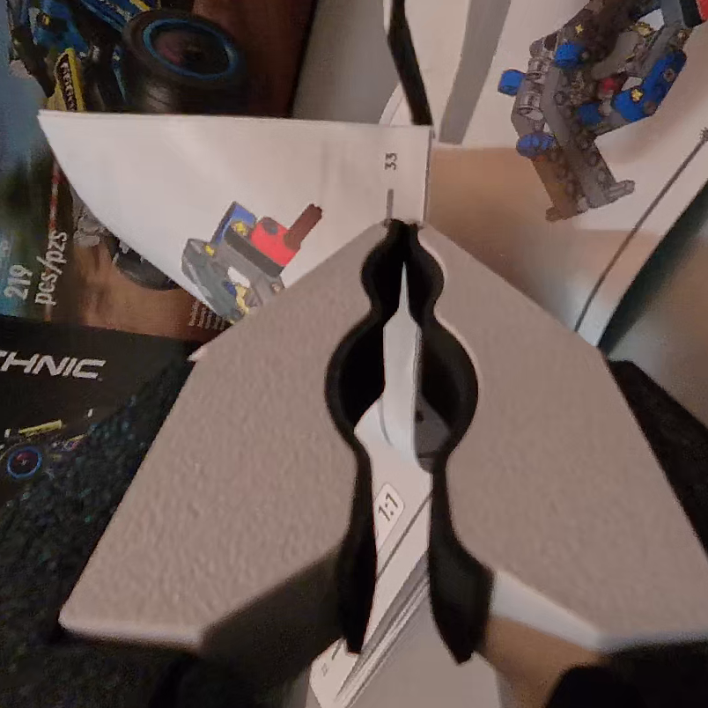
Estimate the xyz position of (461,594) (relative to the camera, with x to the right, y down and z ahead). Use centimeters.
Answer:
(1.2, 2.5, 7.7)

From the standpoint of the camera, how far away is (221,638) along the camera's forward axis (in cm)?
6.7

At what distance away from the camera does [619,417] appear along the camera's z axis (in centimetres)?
8.6

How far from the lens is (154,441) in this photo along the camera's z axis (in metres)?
0.087

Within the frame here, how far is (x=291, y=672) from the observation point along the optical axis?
7.5cm

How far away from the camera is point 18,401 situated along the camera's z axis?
0.242 m

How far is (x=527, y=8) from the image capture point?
0.206 meters

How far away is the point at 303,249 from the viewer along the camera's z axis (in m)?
0.163

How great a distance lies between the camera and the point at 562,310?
182 mm

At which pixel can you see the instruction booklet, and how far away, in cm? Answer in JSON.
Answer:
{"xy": [696, 45], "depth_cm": 16.5}
